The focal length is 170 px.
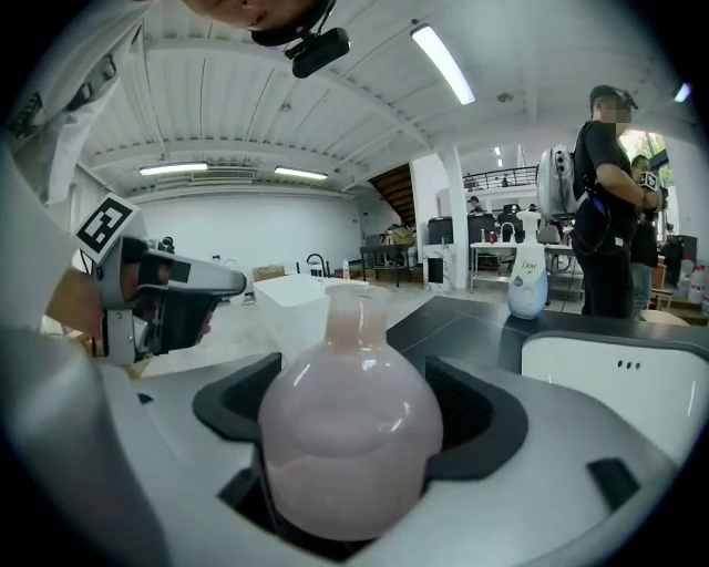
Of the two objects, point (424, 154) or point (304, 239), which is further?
point (304, 239)

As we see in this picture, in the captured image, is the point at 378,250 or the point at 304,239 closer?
the point at 378,250

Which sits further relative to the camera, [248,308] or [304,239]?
[304,239]

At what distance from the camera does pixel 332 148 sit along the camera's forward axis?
2679 mm

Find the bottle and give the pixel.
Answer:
[345,428]

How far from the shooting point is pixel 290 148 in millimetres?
2411

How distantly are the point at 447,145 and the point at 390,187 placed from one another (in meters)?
1.89

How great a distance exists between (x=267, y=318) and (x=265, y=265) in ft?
8.43

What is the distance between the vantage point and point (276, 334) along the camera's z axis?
1476 millimetres

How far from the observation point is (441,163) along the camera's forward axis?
3597 mm

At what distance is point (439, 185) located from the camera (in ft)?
11.59

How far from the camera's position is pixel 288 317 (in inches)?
40.21

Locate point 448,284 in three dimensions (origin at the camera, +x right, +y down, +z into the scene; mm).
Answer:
(1452, 118, 2359)

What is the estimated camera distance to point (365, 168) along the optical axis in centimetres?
354.9

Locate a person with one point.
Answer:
[605,210]

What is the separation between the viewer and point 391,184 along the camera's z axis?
3897 millimetres

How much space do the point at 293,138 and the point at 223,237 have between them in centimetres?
251.4

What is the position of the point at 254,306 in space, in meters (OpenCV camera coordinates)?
(-1.908, 0.573, 2.891)

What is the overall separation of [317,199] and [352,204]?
127.8cm
